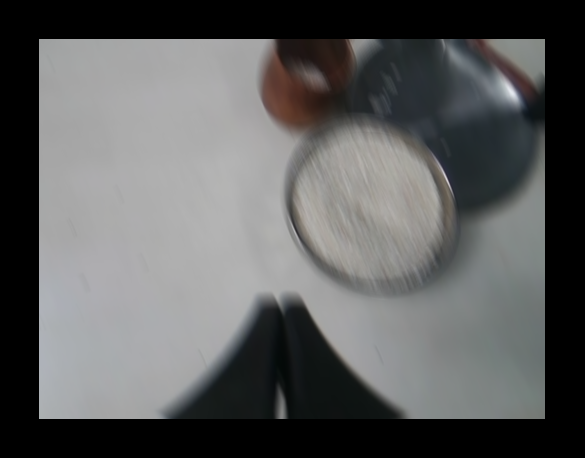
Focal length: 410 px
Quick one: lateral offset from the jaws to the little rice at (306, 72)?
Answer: Right: 2.7 centimetres.
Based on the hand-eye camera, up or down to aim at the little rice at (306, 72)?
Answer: Up.
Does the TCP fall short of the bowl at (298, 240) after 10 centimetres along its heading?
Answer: Yes.
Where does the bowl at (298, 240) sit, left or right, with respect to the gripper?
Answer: Right.
